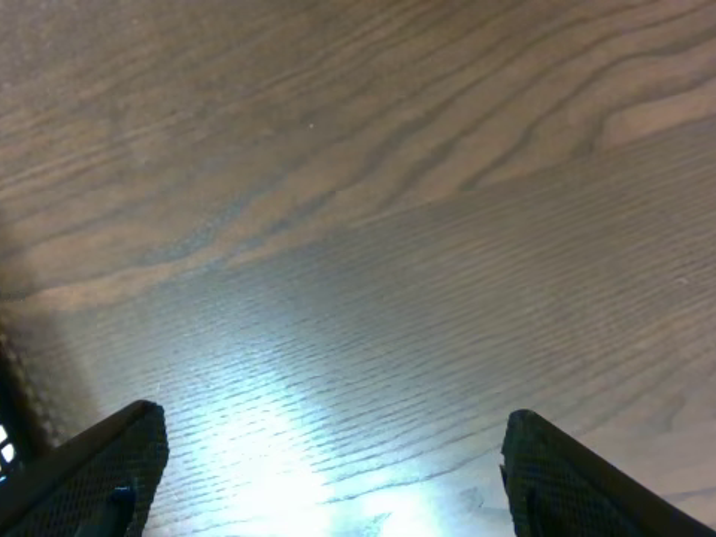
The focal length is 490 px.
Find out if point (30, 455) is farther than 100 millimetres from the camera
1. Yes 2. No
1

Give me the range from the camera to point (23, 149).
1. 262 millimetres 2. 455 millimetres 3. 788 millimetres
1

Check: point (12, 155) nearer than 200 millimetres to camera?
1. Yes 2. No
2

Could you work out the distance between point (23, 149) and point (576, 21)?
1. 313 millimetres 2. 477 millimetres
1

What's the distance from my viewpoint to point (407, 36)?
1. 143 millimetres 2. 78 millimetres 3. 260 millimetres
3

How far does the camera sit from point (576, 21)?
1. 421 millimetres 2. 263 millimetres
2

Estimate the camera's range to point (225, 340).
1. 539 millimetres 2. 287 millimetres 3. 1012 millimetres
2

